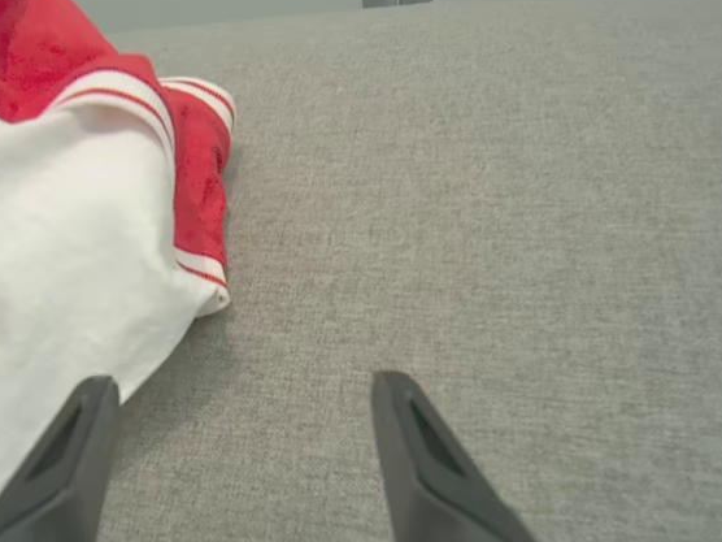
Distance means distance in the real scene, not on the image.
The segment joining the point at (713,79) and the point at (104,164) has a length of 21.8 centimetres.
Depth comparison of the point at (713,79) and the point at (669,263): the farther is the point at (713,79).
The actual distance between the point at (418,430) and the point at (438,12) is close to 27.5 centimetres.
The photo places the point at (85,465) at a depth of 8.1 centimetres.
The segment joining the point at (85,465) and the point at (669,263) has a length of 16.3 centimetres.
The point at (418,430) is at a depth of 9.6 centimetres.
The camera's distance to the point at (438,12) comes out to 32.9 centimetres.
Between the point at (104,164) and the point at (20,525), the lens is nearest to the point at (20,525).
